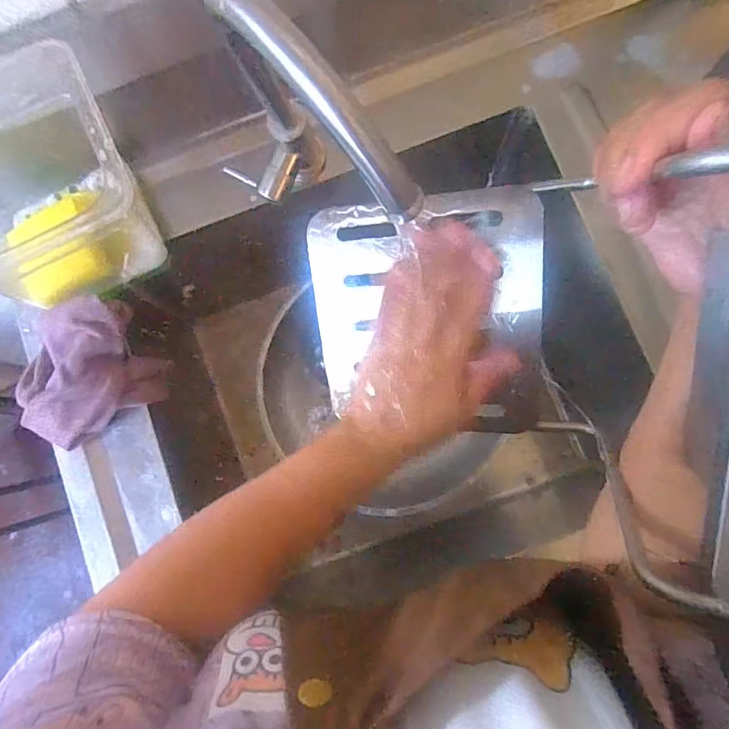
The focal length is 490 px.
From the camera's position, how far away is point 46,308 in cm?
44.6

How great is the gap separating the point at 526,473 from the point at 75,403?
1.755 ft

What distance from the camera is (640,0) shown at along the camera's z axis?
51.3 cm

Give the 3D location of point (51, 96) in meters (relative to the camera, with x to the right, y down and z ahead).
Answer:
(-0.248, -0.211, 0.392)

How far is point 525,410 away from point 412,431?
0.090 m

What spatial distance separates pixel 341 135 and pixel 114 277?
1.086 feet

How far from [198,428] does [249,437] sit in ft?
0.225

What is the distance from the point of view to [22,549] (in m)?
1.285

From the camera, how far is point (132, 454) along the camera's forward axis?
1.493 ft

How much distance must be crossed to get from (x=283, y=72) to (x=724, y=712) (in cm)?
31.5

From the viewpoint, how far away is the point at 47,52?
36.6 cm

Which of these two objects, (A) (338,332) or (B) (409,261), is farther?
(A) (338,332)

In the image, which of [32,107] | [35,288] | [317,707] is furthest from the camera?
[35,288]

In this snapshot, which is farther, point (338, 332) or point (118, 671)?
point (338, 332)

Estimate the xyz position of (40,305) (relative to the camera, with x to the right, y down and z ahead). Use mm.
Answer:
(-299, -53, 443)

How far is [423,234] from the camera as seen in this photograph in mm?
348

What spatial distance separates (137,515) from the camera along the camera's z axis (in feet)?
1.485

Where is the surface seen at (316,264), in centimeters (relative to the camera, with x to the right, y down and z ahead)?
(-3.9, -7.7, 38.6)

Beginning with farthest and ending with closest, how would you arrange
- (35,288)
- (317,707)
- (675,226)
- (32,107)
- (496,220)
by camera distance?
(35,288)
(32,107)
(496,220)
(675,226)
(317,707)

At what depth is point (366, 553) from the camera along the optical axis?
2.080 feet

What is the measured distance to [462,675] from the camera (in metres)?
0.217

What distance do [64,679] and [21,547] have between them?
138.6 cm

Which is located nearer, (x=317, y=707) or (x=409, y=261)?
(x=317, y=707)
